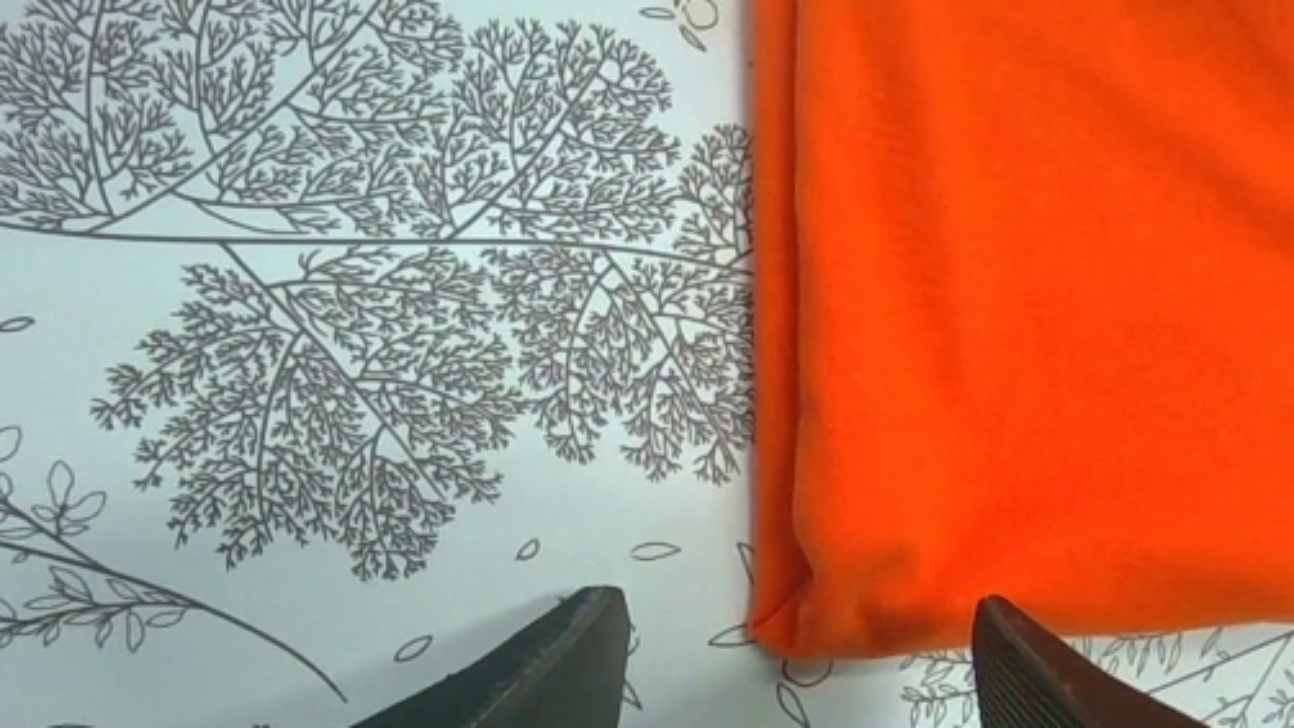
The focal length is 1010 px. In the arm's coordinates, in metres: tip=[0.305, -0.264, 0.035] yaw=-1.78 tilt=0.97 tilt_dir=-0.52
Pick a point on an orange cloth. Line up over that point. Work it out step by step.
Orange cloth: pixel (1200, 201)
Going straight down, the gripper lands at: (753, 609)
Gap right in the picture ≈ 0.081 m
Gap up in the picture ≈ 0.072 m
Picture right, in the arm's axes = (cos(yaw), sin(yaw)) = (cos(-1.78), sin(-1.78)) = (-0.208, -0.978)
Picture up, in the arm's axes = (-sin(yaw), cos(yaw)) = (0.978, -0.208)
Move = gap right * picture right + gap up * picture up = 0.081 * (-0.208, -0.978) + 0.072 * (0.978, -0.208) = (0.054, -0.094) m
Goal = tip + move = (0.305, -0.264) + (0.054, -0.094) = (0.359, -0.358) m
Length of the move = sqrt(0.054^2 + (-0.094)^2) = 0.108 m
Lined up to begin with (within 0.02 m)? 0.108 >= 0.02, so no
